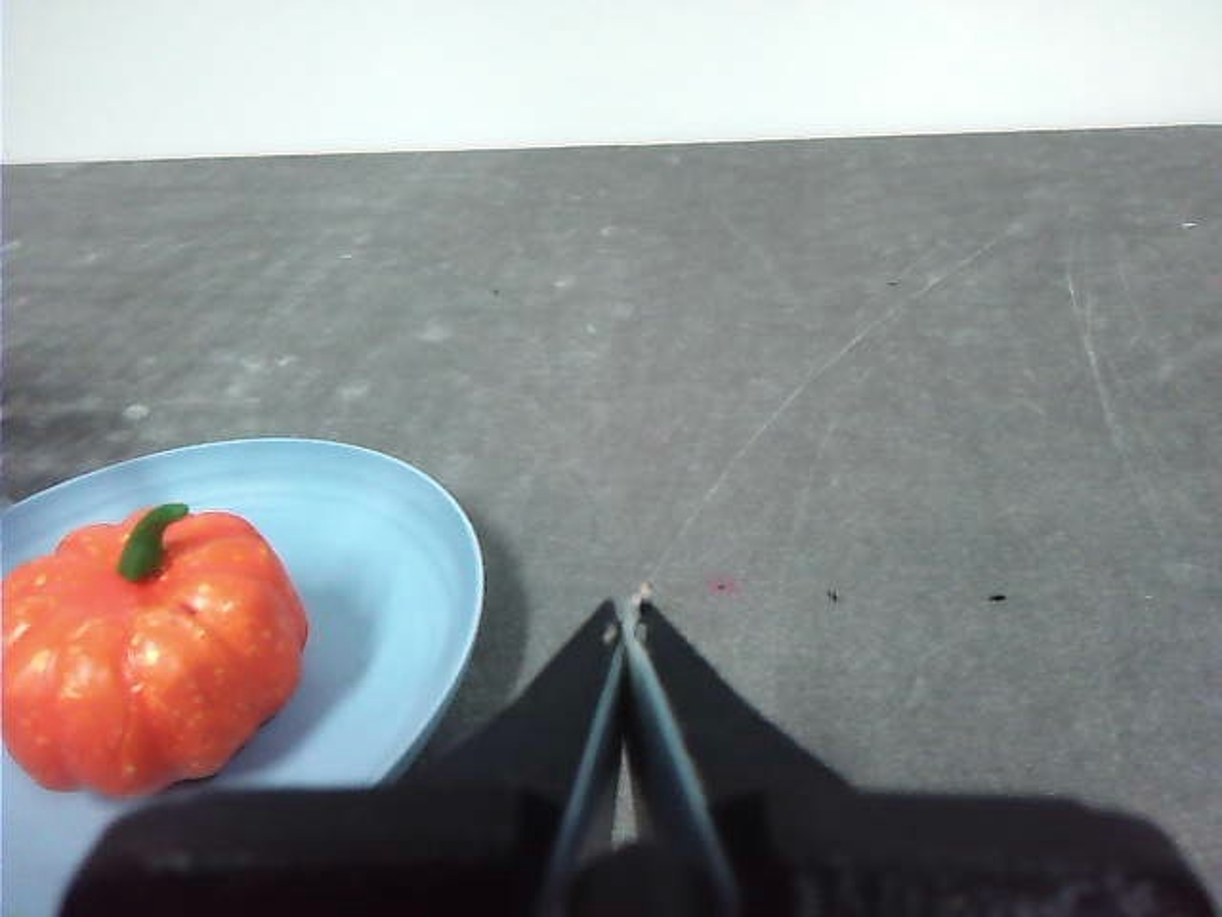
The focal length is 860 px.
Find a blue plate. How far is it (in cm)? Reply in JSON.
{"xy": [375, 545], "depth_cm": 31.5}
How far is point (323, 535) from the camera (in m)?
0.322
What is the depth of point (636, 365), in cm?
42.1
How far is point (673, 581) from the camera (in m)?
0.299
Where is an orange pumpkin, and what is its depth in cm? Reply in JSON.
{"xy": [155, 635], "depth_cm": 21.7}
